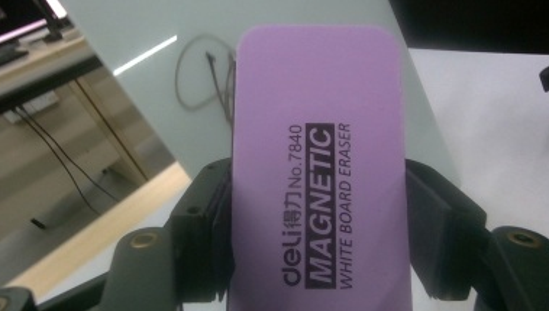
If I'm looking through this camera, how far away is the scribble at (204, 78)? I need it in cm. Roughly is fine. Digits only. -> 17
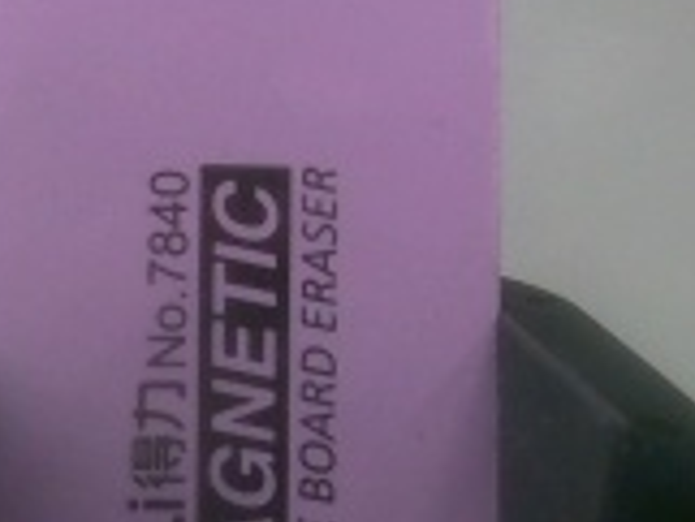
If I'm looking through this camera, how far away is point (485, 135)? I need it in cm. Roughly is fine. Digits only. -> 9
